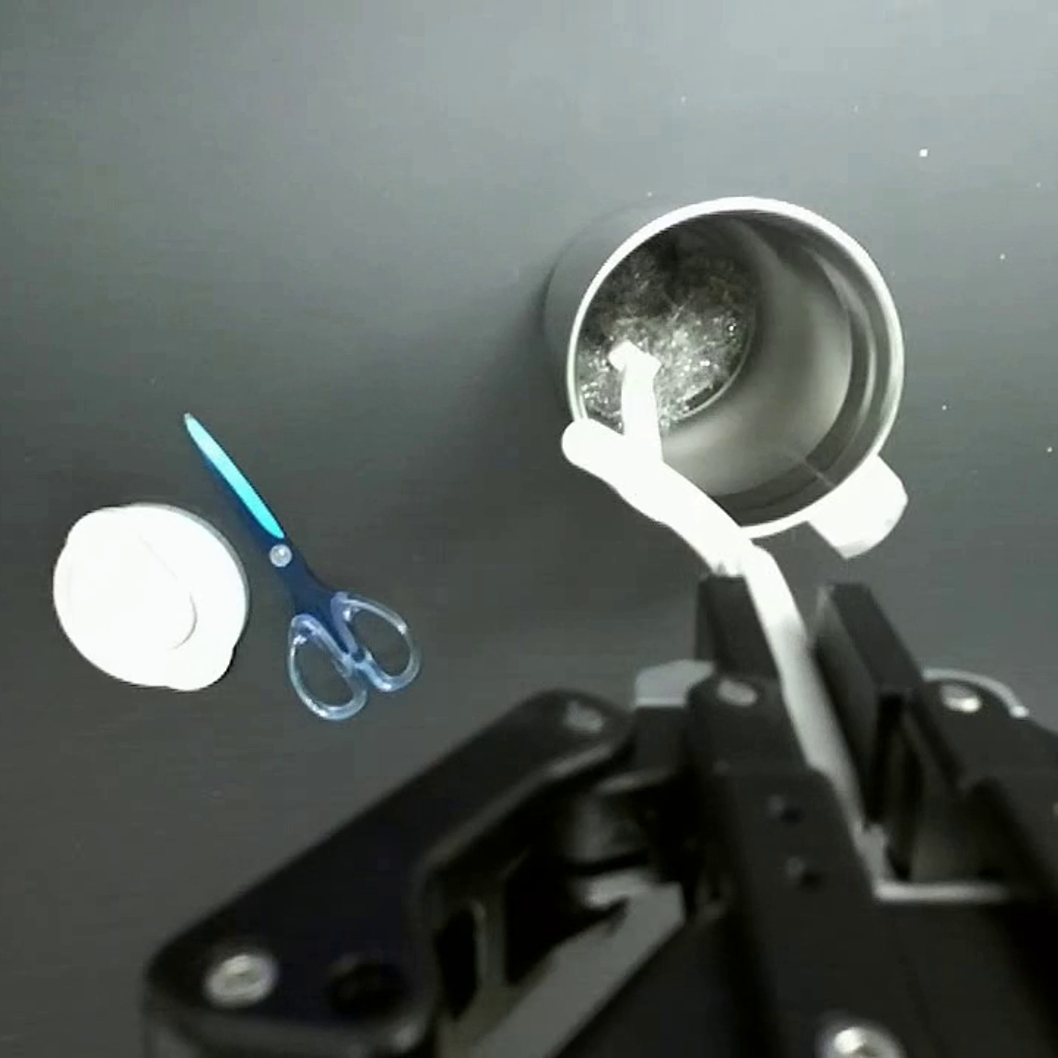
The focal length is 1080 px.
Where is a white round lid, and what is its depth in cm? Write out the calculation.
Location: (149, 570)
Opposite edges: (53, 583), (245, 606)
Apparent span = sqrt((245 - 53)^2 + (606 - 583)^2) = 193 px
Physical span: about 8.7 cm
Depth = focal length * physical span / apparent span = 1080 * 8.7 / 193 = 48.7 cm
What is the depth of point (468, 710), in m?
0.536
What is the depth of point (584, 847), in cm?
12.0
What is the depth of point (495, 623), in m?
0.524
